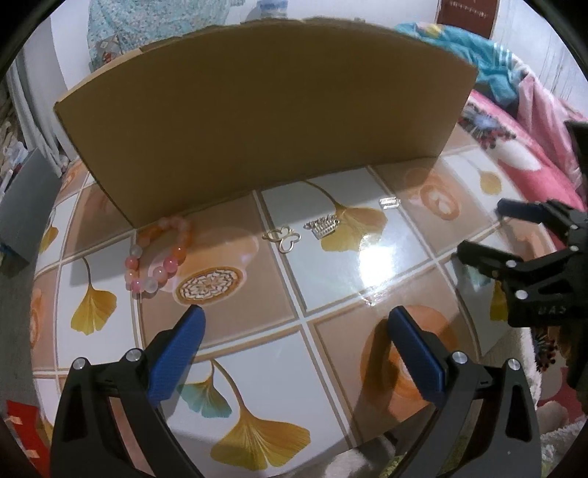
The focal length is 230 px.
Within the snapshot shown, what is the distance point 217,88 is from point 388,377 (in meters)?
0.170

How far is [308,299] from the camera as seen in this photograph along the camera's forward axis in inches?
4.79

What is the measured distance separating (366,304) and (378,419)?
6.7 cm

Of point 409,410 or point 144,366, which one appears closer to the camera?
point 144,366

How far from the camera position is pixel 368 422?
3.43 inches

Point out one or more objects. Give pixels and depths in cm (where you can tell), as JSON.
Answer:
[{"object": "cardboard box", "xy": [257, 124], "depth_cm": 11.1}, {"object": "pink bead bracelet", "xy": [158, 253]}, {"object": "gold butterfly charm", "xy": [283, 237], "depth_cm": 14.0}, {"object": "small silver clasp", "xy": [388, 203], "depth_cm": 15.6}]

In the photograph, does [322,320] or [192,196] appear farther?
[192,196]

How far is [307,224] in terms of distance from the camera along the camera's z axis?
14.5 centimetres

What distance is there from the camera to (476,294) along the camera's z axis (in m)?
0.120

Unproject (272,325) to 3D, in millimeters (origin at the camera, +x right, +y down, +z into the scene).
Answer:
(-11, 41, 114)

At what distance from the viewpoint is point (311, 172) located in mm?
162

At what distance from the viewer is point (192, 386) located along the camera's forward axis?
9.5cm

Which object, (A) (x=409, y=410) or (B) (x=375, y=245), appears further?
(B) (x=375, y=245)

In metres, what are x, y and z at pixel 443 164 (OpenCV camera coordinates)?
(0.155, -0.087, 0.186)

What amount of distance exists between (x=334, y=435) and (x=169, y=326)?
0.108m

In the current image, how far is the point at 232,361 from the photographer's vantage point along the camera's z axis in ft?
0.340

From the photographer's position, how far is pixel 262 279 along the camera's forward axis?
0.127m

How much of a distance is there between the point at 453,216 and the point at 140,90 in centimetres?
22.6
